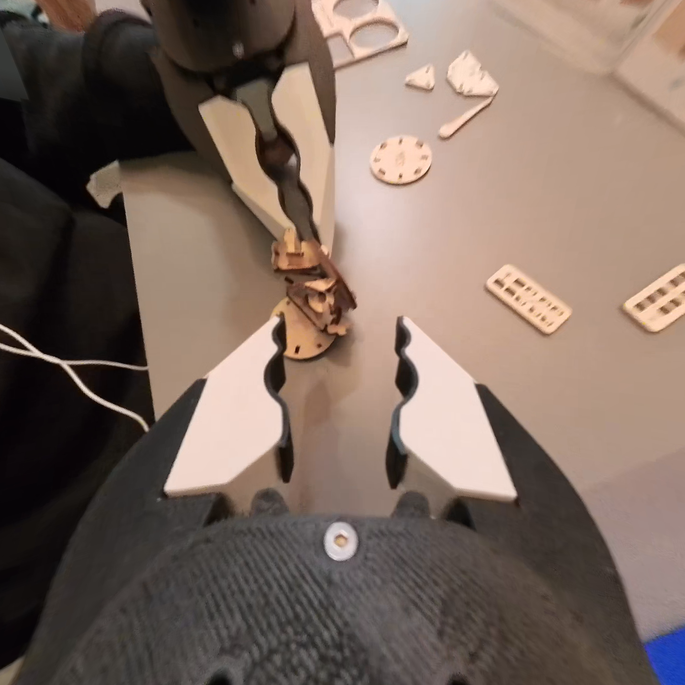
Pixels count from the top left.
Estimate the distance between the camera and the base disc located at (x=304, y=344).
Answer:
About 20.6 centimeters.
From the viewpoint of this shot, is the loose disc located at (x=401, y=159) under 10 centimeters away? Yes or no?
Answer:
No.
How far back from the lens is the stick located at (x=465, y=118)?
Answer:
About 25.7 centimeters.
